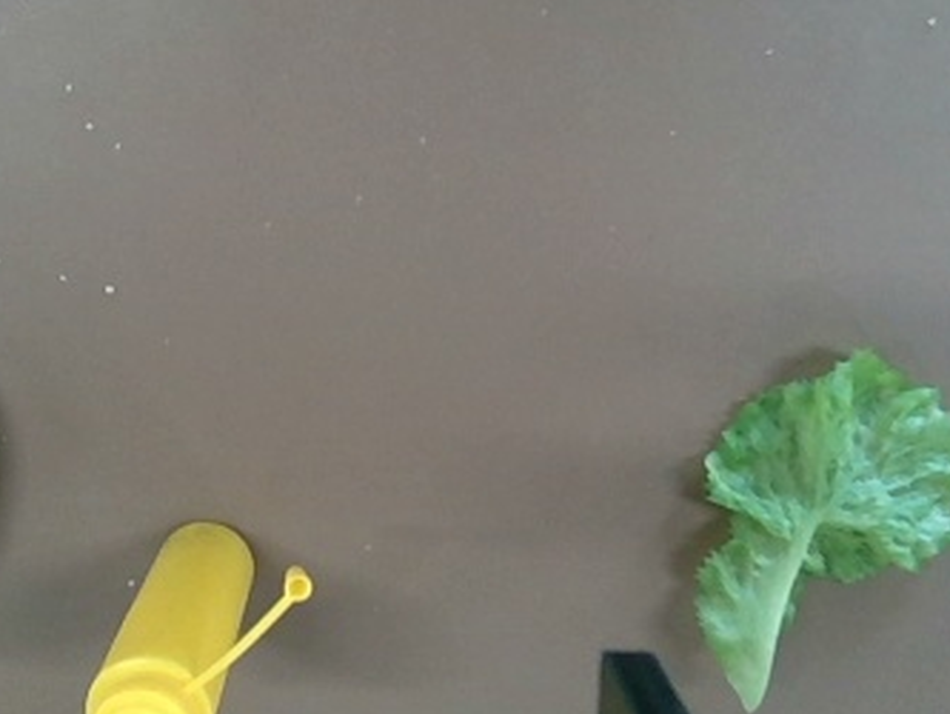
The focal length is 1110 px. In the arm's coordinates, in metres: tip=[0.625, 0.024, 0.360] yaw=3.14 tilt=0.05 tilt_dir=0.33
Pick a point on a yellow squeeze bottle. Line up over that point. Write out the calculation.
Yellow squeeze bottle: pixel (152, 704)
Where the gripper would land: (366, 298)
Error right in the picture: about -0.074 m
Error up in the picture: about -0.126 m
Picture right, in the arm's axes = (cos(yaw), sin(yaw)) = (cos(3.14), sin(3.14)) = (-1.000, 0.002)
Picture up, in the arm's axes = (-sin(yaw), cos(yaw)) = (-0.002, -1.000)
Move = error right * picture right + error up * picture up = -0.074 * (-1.000, 0.002) + (-0.126) * (-0.002, -1.000) = (0.074, 0.126) m
New position = tip + move = (0.625, 0.024) + (0.074, 0.126) = (0.699, 0.150) m
Length of the move = sqrt(0.074^2 + 0.126^2) = 0.146 m
Lined up before moving (within 0.02 m)? 0.146 >= 0.02, so no
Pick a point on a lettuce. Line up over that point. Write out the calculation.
Lettuce: pixel (837, 469)
Where the gripper would land: (366, 298)
Error right in the picture: about 0.218 m
Error up in the picture: about -0.080 m
Picture right, in the arm's axes = (cos(yaw), sin(yaw)) = (cos(3.14), sin(3.14)) = (-1.000, 0.002)
Picture up, in the arm's axes = (-sin(yaw), cos(yaw)) = (-0.002, -1.000)
Move = error right * picture right + error up * picture up = 0.218 * (-1.000, 0.002) + (-0.080) * (-0.002, -1.000) = (-0.218, 0.080) m
New position = tip + move = (0.625, 0.024) + (-0.218, 0.080) = (0.407, 0.104) m
Length of the move = sqrt((-0.218)^2 + 0.080^2) = 0.232 m
Lined up before moving (within 0.02 m)? 0.232 >= 0.02, so no
